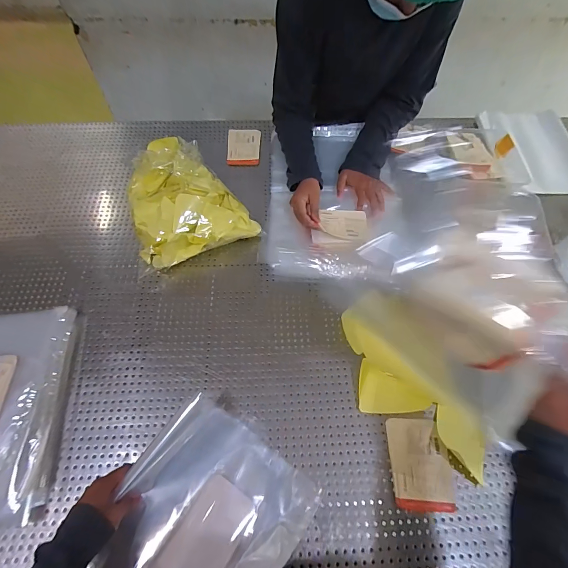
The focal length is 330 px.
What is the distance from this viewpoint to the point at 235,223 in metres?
0.717

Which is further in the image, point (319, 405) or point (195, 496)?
point (319, 405)

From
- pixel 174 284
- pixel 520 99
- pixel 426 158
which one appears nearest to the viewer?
pixel 174 284

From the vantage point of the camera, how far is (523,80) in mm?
1459

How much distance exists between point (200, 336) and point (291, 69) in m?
0.650

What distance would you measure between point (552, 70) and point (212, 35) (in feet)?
4.823

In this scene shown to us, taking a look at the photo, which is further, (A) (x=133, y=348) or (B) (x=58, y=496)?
(A) (x=133, y=348)

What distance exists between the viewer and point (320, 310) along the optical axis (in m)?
0.670

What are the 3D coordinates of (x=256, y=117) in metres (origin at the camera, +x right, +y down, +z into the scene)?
(-0.129, -0.792, 1.546)

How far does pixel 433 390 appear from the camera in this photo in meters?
0.558

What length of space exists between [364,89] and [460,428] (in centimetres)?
80.7

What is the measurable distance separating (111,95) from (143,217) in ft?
3.584

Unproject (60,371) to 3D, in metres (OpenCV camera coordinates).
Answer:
(-0.392, 0.153, 0.571)

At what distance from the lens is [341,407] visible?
584 millimetres

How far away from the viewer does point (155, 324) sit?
0.647m

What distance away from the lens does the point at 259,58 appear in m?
1.341

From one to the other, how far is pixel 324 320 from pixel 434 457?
0.296 metres

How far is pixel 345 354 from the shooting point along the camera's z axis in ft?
2.078

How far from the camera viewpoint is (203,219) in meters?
0.688

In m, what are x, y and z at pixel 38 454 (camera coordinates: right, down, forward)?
(-0.375, 0.262, 0.498)

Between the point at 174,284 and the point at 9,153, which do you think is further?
the point at 9,153

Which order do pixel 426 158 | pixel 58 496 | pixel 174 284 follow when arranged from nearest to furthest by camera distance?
pixel 58 496 → pixel 174 284 → pixel 426 158

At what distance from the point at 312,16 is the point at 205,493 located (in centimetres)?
93.6
